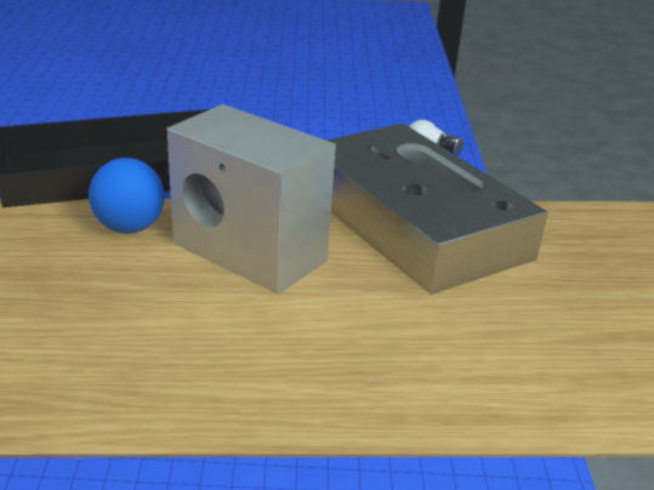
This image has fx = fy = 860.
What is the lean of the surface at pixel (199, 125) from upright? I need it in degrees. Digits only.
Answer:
90
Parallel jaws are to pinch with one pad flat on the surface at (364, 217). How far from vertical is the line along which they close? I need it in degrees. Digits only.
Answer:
90
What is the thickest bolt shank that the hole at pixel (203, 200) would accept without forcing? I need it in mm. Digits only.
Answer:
30
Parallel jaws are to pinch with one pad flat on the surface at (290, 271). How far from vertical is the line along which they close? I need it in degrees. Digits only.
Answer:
90
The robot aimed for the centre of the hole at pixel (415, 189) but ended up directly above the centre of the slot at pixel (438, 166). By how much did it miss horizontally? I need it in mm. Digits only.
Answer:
34
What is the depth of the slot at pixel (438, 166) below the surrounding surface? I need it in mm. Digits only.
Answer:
4
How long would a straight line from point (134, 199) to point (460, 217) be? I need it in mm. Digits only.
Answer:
177
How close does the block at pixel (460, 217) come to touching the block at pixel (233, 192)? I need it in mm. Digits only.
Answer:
31
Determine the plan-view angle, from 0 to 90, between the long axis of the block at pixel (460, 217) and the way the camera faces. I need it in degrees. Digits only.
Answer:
34
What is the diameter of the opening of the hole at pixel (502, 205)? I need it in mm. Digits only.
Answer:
11
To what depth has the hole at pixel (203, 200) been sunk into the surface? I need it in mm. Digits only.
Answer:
15
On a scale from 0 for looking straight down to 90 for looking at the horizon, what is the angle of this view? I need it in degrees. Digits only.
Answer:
59
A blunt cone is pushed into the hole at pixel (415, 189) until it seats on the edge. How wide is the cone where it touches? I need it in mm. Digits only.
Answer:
14
